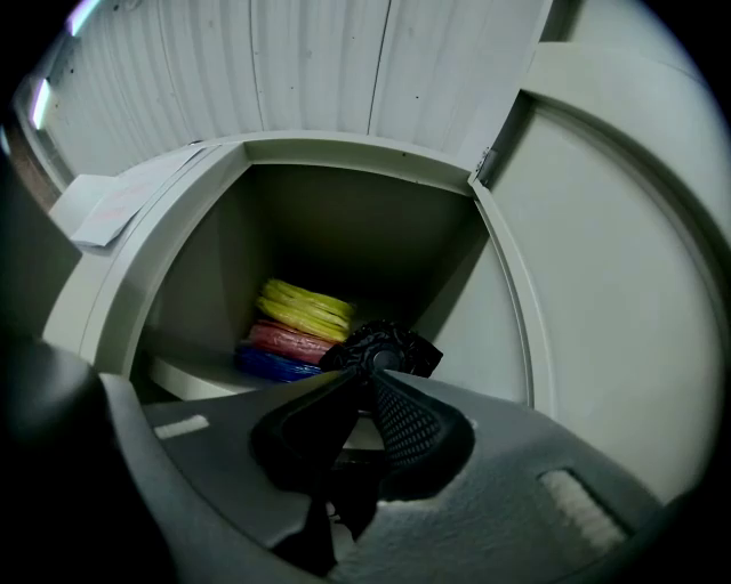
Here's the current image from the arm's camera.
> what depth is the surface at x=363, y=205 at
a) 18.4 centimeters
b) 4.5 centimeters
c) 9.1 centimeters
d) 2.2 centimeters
a)
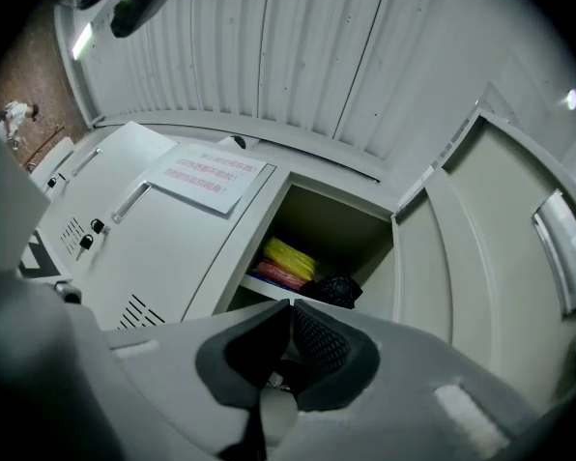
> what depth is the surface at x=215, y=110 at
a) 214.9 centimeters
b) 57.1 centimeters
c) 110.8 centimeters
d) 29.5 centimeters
c)
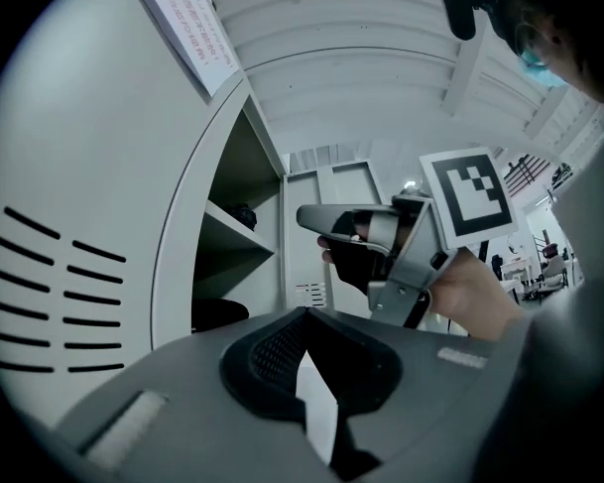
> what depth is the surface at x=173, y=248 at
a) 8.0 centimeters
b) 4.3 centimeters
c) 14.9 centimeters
a)
